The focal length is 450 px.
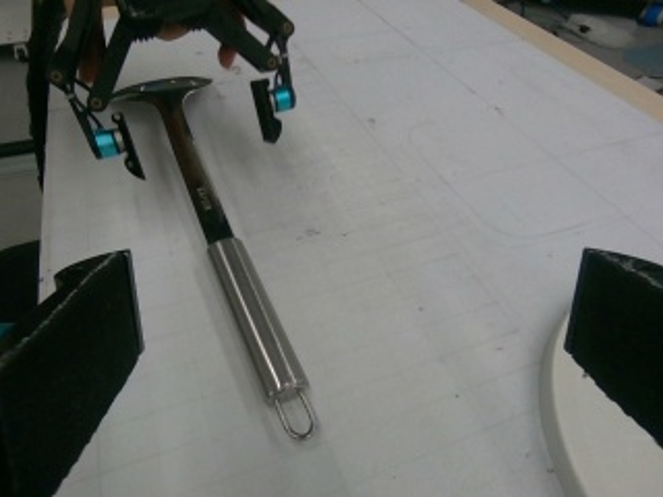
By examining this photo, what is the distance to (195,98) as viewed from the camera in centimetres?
39.9

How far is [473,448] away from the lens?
204mm

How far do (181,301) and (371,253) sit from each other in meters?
0.12

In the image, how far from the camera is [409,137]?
0.37m

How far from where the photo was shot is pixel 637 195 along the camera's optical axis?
1.112 feet

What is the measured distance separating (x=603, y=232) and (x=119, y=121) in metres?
0.31

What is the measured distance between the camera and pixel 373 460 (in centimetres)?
19.7

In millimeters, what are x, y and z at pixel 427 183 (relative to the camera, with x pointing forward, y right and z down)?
(333, 69, -48)

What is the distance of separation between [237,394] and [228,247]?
0.08 m

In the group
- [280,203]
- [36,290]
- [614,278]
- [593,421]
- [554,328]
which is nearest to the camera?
[614,278]

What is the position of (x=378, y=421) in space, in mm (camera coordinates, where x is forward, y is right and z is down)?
(209, 21, 80)

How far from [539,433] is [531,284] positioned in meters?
0.09

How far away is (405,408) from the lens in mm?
214

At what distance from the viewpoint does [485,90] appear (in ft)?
1.44

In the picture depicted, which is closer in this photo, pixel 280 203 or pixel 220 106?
pixel 280 203

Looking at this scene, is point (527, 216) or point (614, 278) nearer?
point (614, 278)

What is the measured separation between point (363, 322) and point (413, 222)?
88mm

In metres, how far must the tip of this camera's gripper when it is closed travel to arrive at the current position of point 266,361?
0.12

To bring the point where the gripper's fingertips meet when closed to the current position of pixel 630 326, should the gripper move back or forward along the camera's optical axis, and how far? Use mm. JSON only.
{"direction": "back", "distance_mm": 33}

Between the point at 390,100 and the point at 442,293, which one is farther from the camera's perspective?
the point at 390,100

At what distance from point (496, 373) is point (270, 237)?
0.493 feet

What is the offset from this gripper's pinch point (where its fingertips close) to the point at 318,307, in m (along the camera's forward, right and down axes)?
(0.138, -0.010, 0.026)

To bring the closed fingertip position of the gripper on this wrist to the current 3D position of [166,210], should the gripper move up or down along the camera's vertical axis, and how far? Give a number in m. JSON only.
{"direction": "up", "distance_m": 0.032}

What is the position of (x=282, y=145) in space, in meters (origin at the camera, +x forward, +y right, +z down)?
(0.355, -0.039, -0.081)

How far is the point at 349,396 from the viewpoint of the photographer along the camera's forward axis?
21.6 cm

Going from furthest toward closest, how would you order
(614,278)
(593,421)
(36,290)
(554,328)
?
1. (36,290)
2. (554,328)
3. (593,421)
4. (614,278)

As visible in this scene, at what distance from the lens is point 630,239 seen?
1.003 ft
